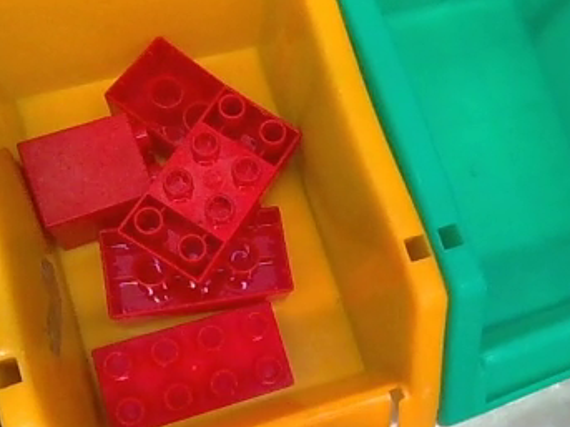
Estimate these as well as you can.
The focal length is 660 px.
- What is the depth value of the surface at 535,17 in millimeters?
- Around 288 mm
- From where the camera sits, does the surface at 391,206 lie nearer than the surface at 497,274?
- Yes
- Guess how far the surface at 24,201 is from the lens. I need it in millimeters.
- Around 216 mm
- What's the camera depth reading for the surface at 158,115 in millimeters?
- Around 242 mm
